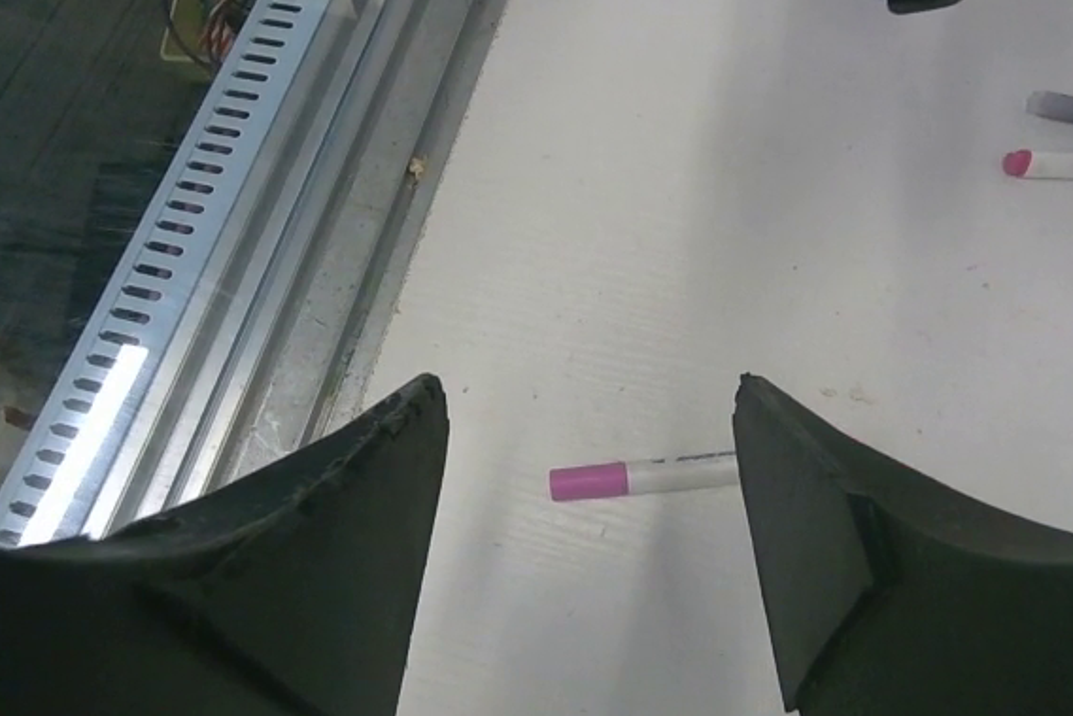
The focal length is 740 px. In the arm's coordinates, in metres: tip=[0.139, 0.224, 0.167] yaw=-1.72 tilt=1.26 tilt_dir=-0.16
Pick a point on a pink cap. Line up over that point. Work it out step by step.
Pink cap: at (577, 482)
Spot straight below the gripper: (587, 491)
Offset right in the picture ~ -0.004 m
Offset up in the picture ~ 0.004 m
Picture right, in the arm's axes = (cos(yaw), sin(yaw)) = (cos(-1.72), sin(-1.72)) = (-0.149, -0.989)
Picture up, in the arm's axes = (-sin(yaw), cos(yaw)) = (0.989, -0.149)
Move = offset right * picture right + offset up * picture up = -0.004 * (-0.149, -0.989) + 0.004 * (0.989, -0.149) = (0.005, 0.003) m
Goal = tip + move = (0.139, 0.224) + (0.005, 0.003) = (0.144, 0.227) m
Length of the move = sqrt(0.005**2 + 0.003**2) = 0.006 m
Lined up to begin with (within 0.02 m)? 0.006 < 0.02, so yes
